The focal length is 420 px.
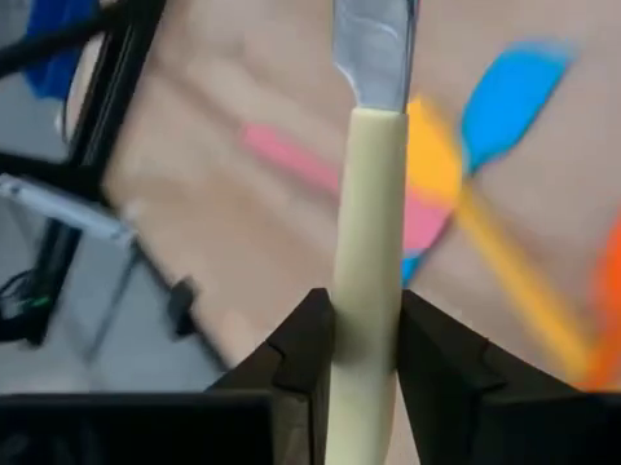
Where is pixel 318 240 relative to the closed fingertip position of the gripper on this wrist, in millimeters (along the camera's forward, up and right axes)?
(219, 13, -6)

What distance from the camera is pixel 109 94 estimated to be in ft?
1.70

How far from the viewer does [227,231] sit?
0.40 metres

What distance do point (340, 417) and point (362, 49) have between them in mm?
83

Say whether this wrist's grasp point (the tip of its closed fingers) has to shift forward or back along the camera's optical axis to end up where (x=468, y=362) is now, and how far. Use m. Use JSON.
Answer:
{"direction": "back", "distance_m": 0.043}

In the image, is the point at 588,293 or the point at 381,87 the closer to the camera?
the point at 381,87

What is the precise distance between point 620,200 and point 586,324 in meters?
0.07

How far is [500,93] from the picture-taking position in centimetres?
24.8

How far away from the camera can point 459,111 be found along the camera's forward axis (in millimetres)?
265

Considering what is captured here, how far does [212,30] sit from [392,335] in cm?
41.9

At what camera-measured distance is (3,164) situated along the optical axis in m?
0.47

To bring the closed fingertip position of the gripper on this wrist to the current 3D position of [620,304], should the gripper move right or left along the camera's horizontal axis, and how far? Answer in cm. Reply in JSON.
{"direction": "right", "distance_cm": 13.6}

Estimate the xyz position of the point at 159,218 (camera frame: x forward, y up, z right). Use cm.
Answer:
(46.5, 1.5, -16.6)

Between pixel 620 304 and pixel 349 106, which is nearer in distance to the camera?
pixel 620 304

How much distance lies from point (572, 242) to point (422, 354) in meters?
0.19

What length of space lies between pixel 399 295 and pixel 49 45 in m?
0.48

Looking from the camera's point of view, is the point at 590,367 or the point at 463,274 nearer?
the point at 590,367

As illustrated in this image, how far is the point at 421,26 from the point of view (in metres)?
0.28

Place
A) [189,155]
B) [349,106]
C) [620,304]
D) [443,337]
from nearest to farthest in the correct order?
[443,337] < [620,304] < [349,106] < [189,155]

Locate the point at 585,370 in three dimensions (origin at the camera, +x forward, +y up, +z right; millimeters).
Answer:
(208, -70, 139)

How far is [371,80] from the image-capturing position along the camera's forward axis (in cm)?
8.6

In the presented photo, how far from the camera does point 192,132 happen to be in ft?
1.44

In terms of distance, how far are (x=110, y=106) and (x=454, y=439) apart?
0.56 m

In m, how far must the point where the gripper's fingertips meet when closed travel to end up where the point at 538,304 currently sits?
0.16

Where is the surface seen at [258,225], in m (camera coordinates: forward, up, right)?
(0.369, 0.006, -0.046)

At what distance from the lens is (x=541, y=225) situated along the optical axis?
233 mm

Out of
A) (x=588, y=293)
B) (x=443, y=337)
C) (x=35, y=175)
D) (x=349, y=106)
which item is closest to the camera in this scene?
(x=443, y=337)
